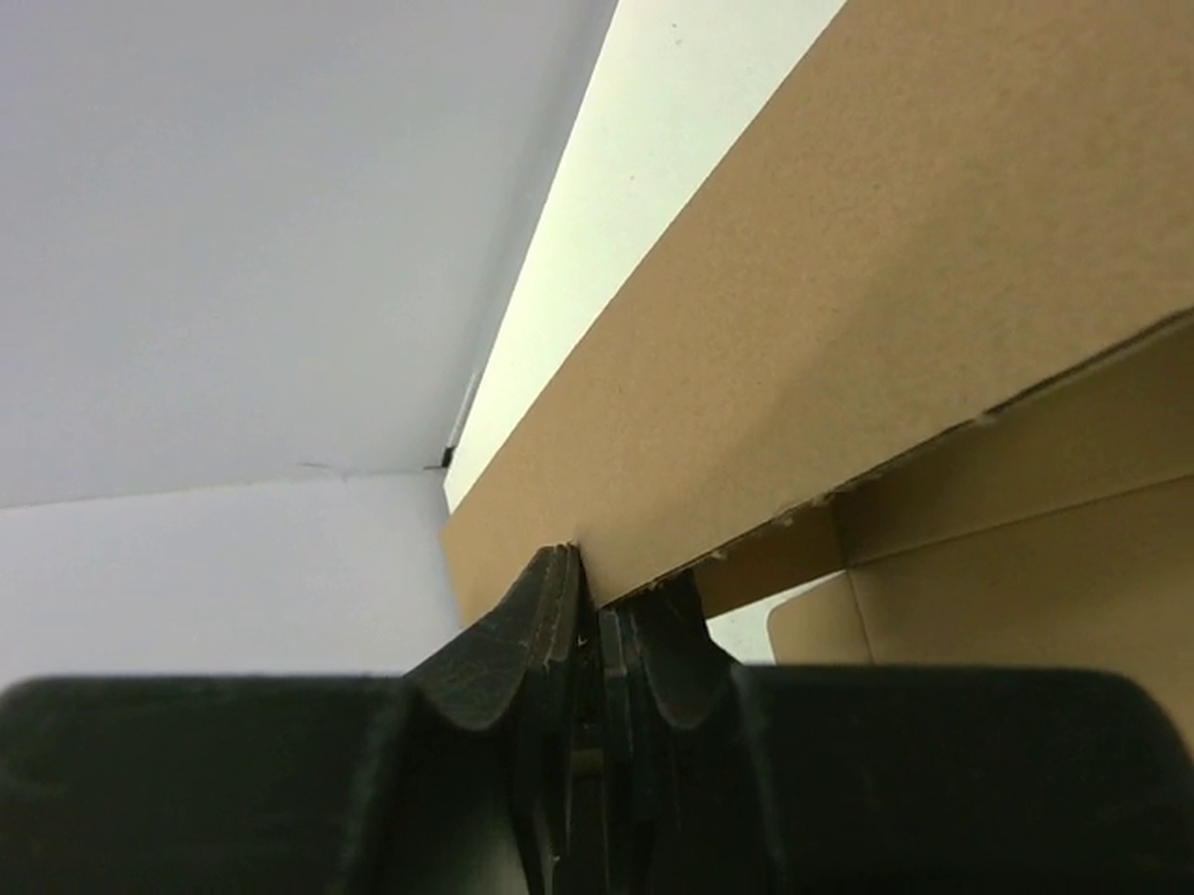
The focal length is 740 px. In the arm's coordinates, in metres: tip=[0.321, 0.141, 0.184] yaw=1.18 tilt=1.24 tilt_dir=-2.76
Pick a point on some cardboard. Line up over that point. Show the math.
Cardboard: pixel (946, 219)
Going straight down, the gripper lands at: (1082, 475)
Gap right in the image ≈ 0.082 m, ignoring height (the point only appears left of the landing spot because of the viewpoint)
Gap up in the image ≈ 0.051 m
Image right, in the arm's axes = (cos(yaw), sin(yaw)) = (cos(1.18), sin(1.18)) = (0.381, 0.925)
Image up, in the arm's axes = (-sin(yaw), cos(yaw)) = (-0.925, 0.381)
Move = gap right * image right + gap up * image up = 0.082 * (0.381, 0.925) + 0.051 * (-0.925, 0.381) = (-0.016, 0.095) m
New position = tip + move = (0.321, 0.141) + (-0.016, 0.095) = (0.305, 0.236) m
Distance to move = sqrt((-0.016)^2 + 0.095^2) = 0.096 m
Lined up to begin with (within 0.02 m)? 0.096 >= 0.02, so no
